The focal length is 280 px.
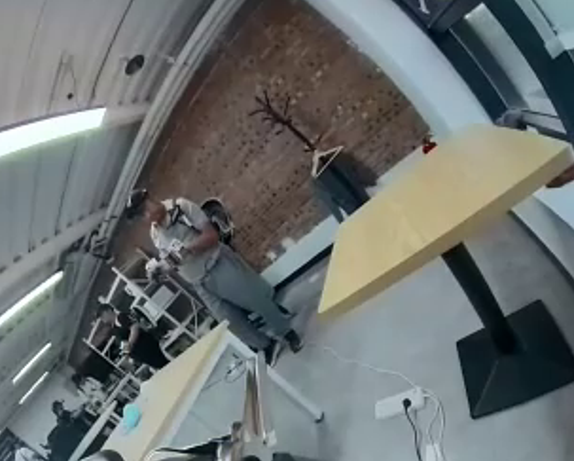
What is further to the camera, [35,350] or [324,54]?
[35,350]

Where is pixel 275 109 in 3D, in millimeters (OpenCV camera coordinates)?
(-98, -1302, 3127)

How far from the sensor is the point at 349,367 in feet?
5.200

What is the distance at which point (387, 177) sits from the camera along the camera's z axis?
3103mm

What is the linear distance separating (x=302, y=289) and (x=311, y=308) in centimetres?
60.7

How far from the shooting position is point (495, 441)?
69.9 cm

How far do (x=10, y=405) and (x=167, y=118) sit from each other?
5.866 metres

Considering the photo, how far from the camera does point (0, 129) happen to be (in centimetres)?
131.1

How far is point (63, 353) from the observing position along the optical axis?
4433 millimetres

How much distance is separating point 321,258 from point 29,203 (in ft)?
11.388

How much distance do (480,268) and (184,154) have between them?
3.317 m

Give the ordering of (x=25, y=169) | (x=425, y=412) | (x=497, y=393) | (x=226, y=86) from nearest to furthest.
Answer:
(x=497, y=393), (x=425, y=412), (x=25, y=169), (x=226, y=86)

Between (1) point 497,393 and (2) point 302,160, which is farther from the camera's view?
(2) point 302,160

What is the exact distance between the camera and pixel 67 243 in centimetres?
340.8

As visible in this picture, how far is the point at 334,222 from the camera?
3.436 metres

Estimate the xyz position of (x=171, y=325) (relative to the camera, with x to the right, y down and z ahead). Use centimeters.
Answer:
(-185.3, 147.1, 416.7)

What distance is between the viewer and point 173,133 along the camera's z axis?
3.472 meters

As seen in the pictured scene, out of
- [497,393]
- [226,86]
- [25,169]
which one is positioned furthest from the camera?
[226,86]

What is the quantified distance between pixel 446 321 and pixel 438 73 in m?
1.436

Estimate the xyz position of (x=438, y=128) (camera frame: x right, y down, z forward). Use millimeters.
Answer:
(1251, -885, 2363)

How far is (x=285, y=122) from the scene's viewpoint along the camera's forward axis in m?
2.916

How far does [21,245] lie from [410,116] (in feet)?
14.918

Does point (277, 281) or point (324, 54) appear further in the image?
point (277, 281)
